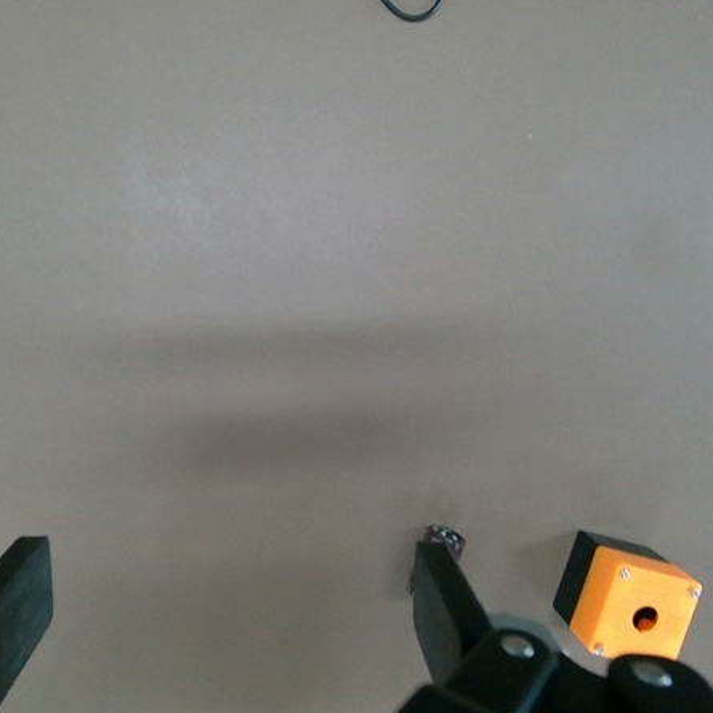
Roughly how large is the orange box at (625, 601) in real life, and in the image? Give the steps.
Actual span ≈ 9.7 cm
Opposite edges: (604, 658), (645, 548)
Span in the image = √((645 − 604)² + (658 − 548)²) = 117 px
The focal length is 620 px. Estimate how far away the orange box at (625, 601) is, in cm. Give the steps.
Depth = focal length × actual span ÷ span in the image = 620 × 9.7 ÷ 117 = 51.4 cm
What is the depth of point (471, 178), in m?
0.500
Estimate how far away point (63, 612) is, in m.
0.534
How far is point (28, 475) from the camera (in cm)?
51.9
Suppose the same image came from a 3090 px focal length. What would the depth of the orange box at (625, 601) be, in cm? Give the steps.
Depth = focal length × actual span ÷ span in the image = 3090 × 9.7 ÷ 117 = 256.2 cm
